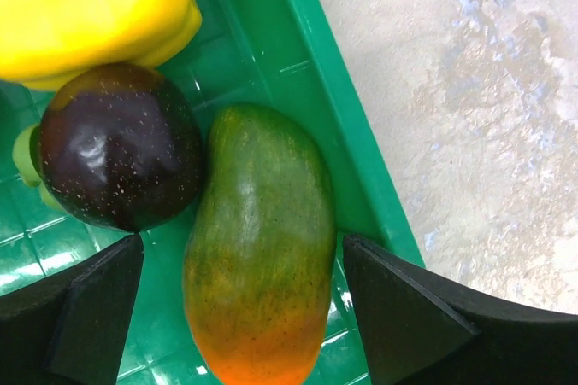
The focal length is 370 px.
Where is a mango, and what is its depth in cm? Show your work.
Pixel: (261, 206)
Endpoints: (189, 238), (334, 254)
Apparent size = √((334 − 189)² + (254 − 238)²) = 146 px
Real size ≈ 5.8 cm
Depth = focal length × real size ÷ apparent size = 370 × 5.8 ÷ 146 = 14.7 cm
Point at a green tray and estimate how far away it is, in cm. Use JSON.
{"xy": [340, 146], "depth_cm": 14.0}
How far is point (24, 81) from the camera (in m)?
0.140
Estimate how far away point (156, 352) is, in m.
0.182
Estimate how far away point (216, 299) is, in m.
0.137
